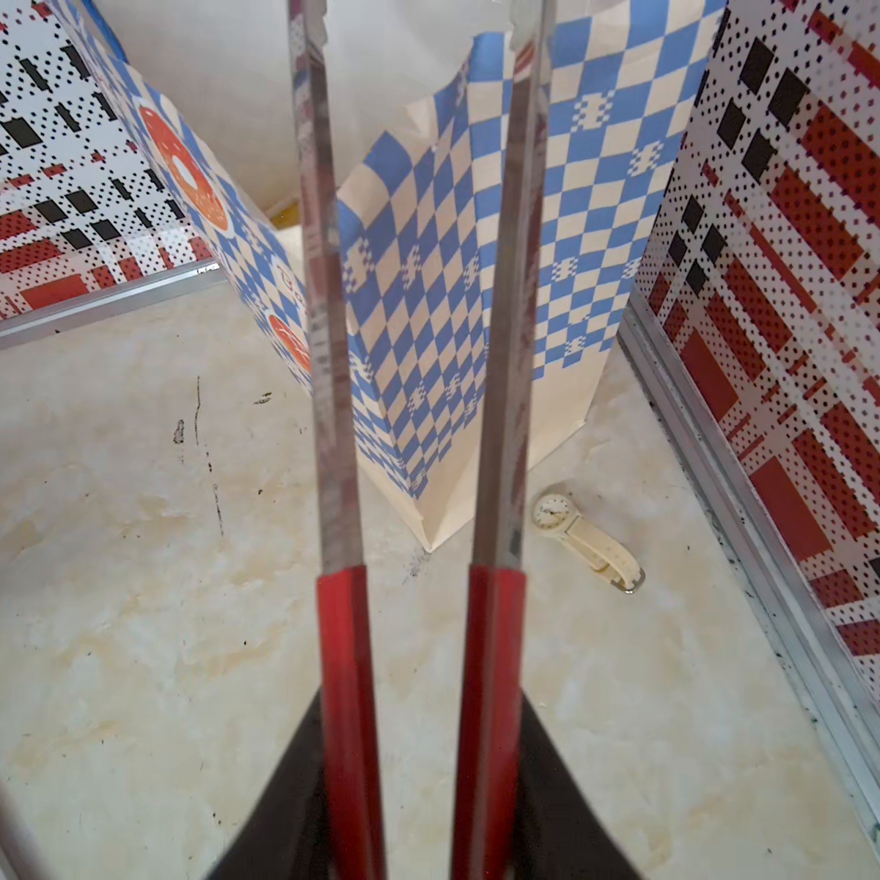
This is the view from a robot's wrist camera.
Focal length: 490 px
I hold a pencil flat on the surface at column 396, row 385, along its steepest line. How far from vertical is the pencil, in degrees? 2 degrees
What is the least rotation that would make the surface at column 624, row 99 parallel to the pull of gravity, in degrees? 2 degrees
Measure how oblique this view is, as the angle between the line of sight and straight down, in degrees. 25 degrees
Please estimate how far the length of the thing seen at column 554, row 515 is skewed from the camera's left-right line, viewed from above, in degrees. 50 degrees
